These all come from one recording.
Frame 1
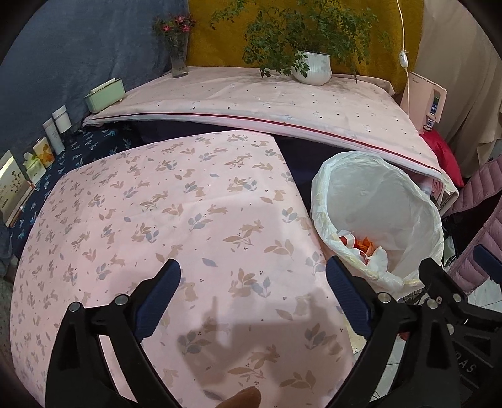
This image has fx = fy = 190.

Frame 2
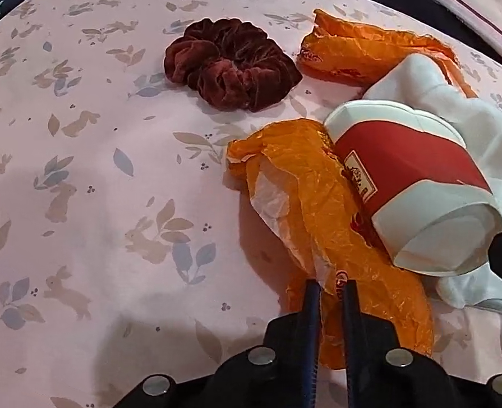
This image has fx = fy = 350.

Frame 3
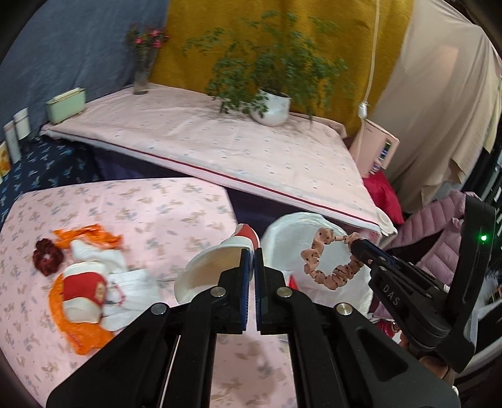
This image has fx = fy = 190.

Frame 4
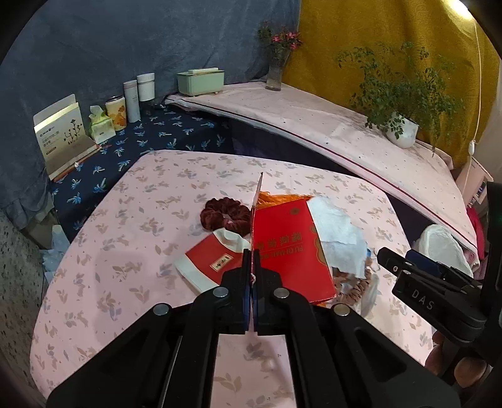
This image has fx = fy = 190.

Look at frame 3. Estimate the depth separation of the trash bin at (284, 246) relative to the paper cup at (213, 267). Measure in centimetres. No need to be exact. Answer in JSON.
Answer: {"answer_cm": 32}
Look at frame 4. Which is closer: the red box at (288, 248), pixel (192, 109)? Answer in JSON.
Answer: {"answer": "red box at (288, 248)"}
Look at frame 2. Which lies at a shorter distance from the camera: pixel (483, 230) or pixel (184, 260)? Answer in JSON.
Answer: {"answer": "pixel (483, 230)"}
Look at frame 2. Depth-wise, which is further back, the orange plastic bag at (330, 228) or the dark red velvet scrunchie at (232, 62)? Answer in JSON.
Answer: {"answer": "dark red velvet scrunchie"}
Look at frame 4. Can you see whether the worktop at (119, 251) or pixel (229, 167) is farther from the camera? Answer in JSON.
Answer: {"answer": "pixel (229, 167)"}
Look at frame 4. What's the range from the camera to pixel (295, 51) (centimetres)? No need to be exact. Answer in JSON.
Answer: {"answer_cm": 89}
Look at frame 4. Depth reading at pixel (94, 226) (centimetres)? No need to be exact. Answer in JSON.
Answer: {"answer_cm": 28}
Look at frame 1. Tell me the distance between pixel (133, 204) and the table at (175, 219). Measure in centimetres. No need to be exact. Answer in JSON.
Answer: {"answer_cm": 10}
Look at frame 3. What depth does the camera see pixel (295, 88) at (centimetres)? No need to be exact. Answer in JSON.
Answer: {"answer_cm": 56}
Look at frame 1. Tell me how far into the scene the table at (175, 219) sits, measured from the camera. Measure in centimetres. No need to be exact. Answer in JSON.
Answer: {"answer_cm": 26}
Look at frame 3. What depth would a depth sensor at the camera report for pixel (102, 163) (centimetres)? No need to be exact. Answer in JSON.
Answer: {"answer_cm": 65}
